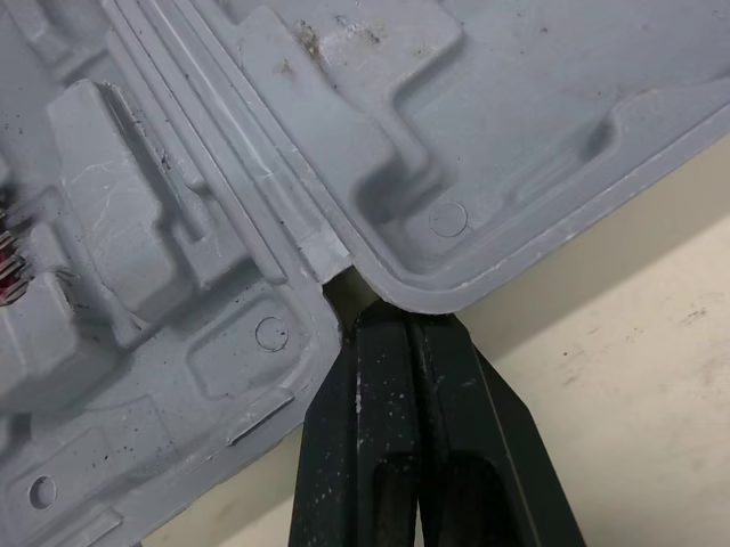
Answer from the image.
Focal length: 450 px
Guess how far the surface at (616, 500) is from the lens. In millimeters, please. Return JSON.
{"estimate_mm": 88}
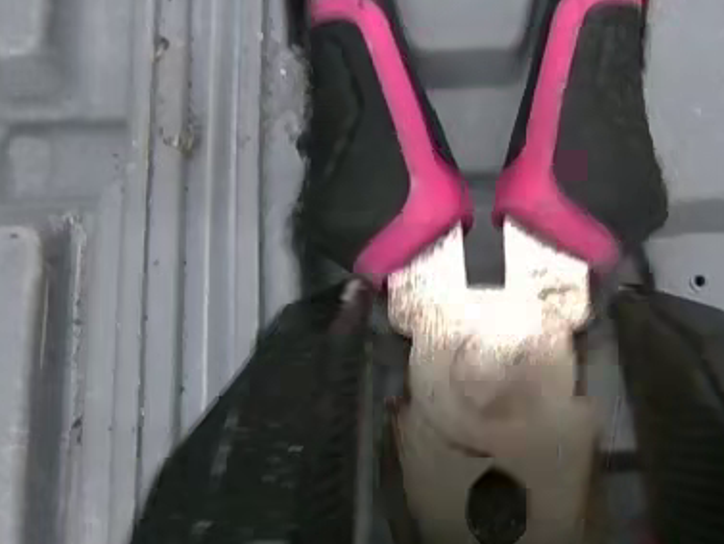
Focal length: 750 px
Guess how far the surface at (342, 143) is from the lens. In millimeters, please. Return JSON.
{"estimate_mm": 102}
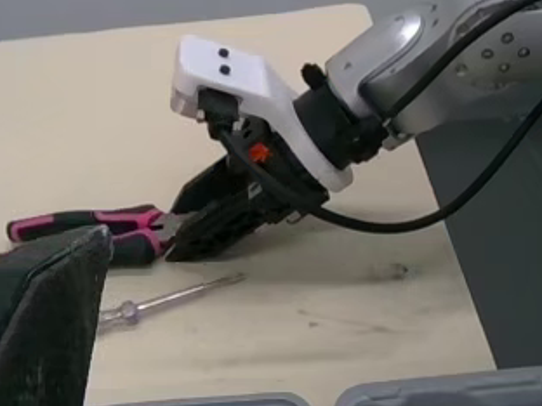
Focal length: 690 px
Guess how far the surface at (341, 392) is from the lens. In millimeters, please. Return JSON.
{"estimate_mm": 325}
